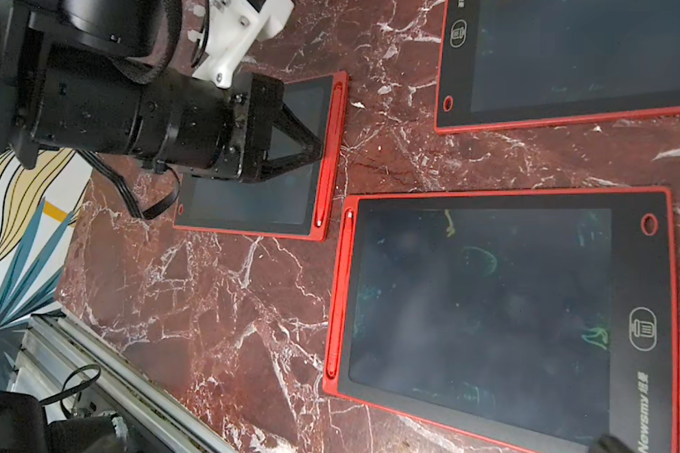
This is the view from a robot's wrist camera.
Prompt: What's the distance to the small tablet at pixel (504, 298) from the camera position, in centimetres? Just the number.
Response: 28.9

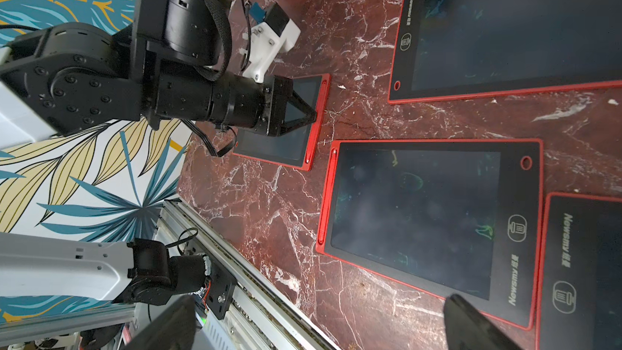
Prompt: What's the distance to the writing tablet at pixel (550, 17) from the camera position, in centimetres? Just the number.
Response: 22.1

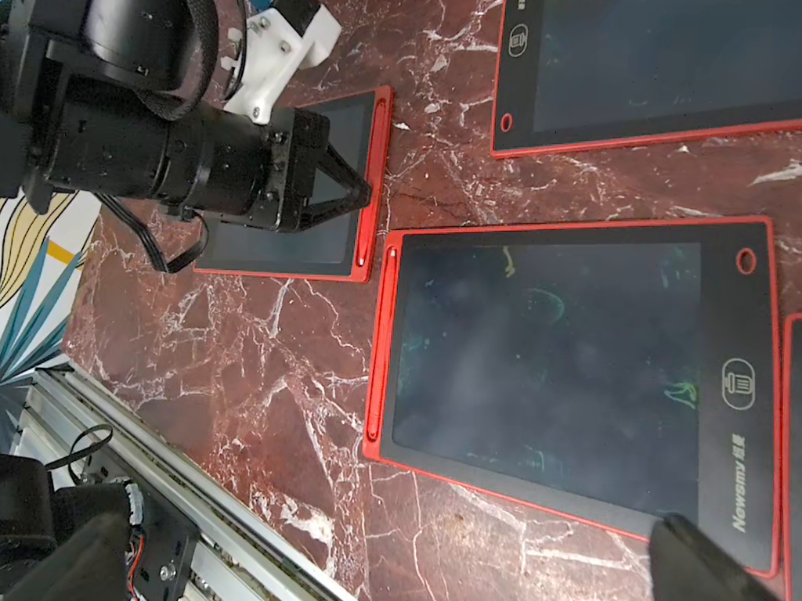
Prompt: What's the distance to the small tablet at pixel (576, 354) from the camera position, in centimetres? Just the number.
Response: 28.1

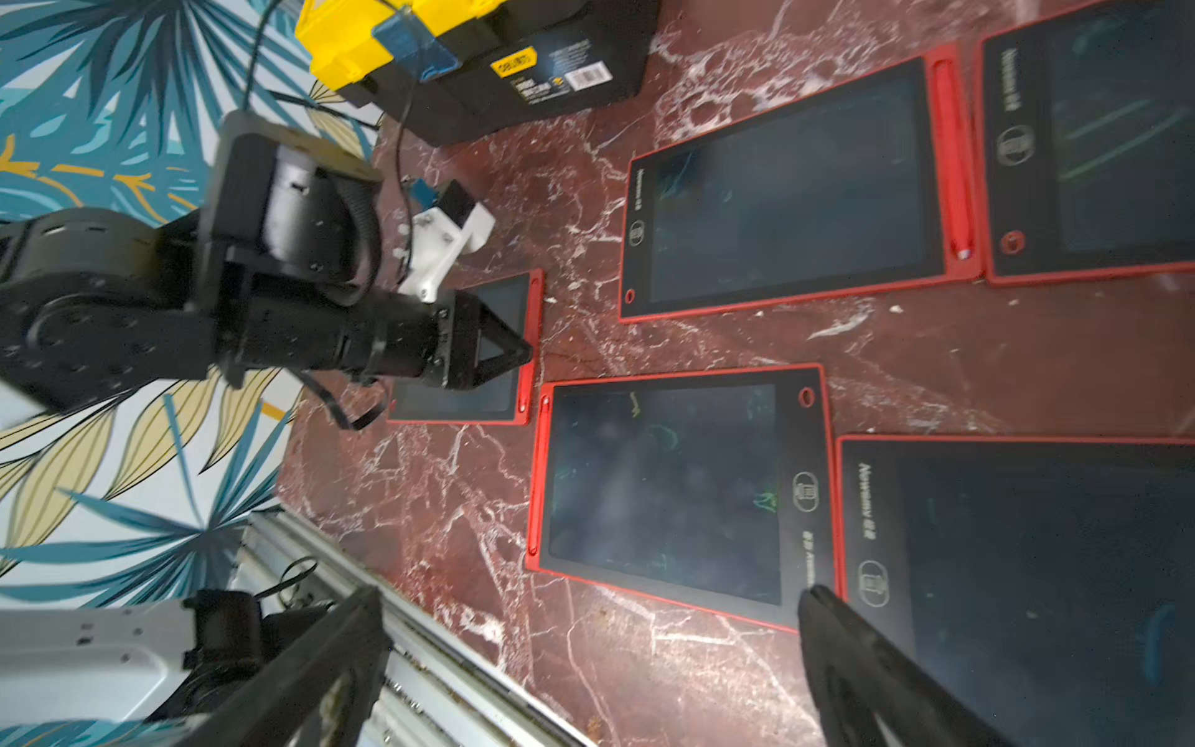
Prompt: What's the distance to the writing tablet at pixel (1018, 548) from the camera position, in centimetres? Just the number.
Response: 19.4

